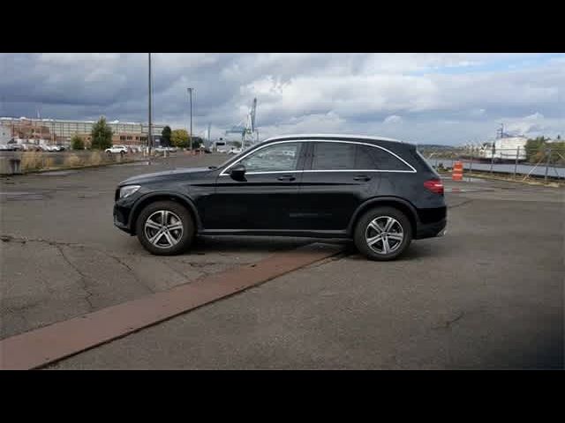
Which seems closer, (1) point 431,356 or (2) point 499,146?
(1) point 431,356

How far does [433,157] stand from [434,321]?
3950 cm

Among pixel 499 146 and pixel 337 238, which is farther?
pixel 499 146

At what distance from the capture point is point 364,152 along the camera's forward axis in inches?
285

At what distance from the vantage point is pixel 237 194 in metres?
7.04

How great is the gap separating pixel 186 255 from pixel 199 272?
3.28 feet

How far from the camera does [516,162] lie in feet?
93.2

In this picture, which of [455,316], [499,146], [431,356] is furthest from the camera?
[499,146]

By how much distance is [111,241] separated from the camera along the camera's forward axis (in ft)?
25.8

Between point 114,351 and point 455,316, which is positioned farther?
point 455,316

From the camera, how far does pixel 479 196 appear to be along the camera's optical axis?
56.6 feet

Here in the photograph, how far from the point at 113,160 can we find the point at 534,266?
38.2m

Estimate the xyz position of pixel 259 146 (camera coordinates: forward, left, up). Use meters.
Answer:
(7.18, 0.33, 0.92)

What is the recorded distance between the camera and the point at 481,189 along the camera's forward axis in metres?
20.2

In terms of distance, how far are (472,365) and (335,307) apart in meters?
1.56

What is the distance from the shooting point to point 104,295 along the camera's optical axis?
515 centimetres

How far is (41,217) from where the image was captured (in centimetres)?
1023

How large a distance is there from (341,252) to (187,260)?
2.32 metres

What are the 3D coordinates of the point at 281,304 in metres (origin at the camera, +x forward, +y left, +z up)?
(5.04, 0.01, -0.93)

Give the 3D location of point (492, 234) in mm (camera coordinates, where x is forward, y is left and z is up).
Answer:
(9336, -3886, -434)

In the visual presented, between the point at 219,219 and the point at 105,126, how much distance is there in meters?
69.8

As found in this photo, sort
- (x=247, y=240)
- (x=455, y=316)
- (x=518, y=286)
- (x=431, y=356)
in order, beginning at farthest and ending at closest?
(x=247, y=240) > (x=518, y=286) > (x=455, y=316) > (x=431, y=356)

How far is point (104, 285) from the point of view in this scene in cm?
548
